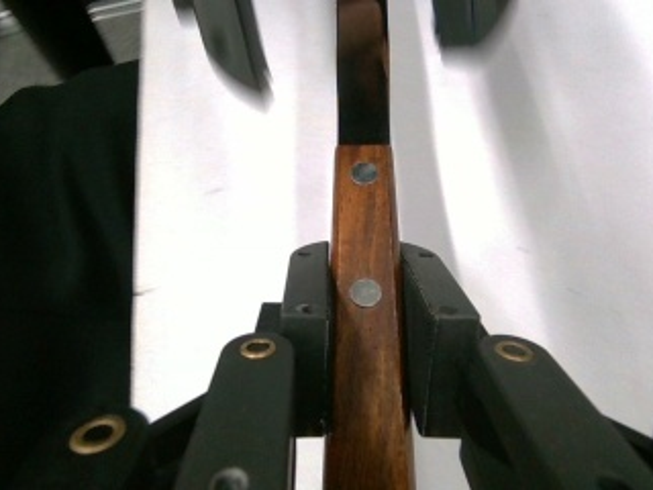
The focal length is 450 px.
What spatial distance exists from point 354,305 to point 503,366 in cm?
2.7

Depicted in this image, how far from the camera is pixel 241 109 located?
174 millimetres

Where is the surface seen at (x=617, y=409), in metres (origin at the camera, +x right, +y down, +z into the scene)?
(0.079, 0.045, 0.122)

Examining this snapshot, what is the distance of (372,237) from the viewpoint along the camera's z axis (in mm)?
86

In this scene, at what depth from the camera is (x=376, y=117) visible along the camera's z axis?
98 millimetres

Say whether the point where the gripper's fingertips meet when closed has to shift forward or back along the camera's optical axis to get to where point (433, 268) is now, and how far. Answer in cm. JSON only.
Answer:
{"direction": "back", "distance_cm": 2.8}

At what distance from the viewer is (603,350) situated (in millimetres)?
128

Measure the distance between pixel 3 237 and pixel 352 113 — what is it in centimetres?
21.4

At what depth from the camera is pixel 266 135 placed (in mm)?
168

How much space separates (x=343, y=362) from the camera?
0.241ft

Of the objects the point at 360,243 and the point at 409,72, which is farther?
the point at 409,72

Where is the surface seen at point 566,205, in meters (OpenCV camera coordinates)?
(0.077, -0.013, 0.143)

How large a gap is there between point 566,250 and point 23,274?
240mm

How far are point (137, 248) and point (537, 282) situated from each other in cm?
13.5

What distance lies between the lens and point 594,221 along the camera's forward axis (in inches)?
5.52

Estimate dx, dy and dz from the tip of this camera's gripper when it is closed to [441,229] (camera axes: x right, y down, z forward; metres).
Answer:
(0.032, -0.012, 0.034)

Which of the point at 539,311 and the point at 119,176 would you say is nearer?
the point at 539,311

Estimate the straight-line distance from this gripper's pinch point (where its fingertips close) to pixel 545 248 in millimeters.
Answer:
68

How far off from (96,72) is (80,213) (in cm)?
9.7

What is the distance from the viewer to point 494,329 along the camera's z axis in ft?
0.438

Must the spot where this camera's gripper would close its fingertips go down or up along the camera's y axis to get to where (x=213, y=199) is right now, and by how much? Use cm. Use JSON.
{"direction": "up", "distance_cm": 2.3}

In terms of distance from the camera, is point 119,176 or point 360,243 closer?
point 360,243

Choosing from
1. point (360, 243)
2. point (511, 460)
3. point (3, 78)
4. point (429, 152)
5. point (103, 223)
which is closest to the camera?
point (511, 460)

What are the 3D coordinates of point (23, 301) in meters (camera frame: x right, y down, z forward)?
(-0.149, 0.028, 0.213)

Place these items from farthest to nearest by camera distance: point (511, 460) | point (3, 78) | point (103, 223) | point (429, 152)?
1. point (3, 78)
2. point (103, 223)
3. point (429, 152)
4. point (511, 460)

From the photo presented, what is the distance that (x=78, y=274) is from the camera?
221mm

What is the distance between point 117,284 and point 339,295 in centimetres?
17.9
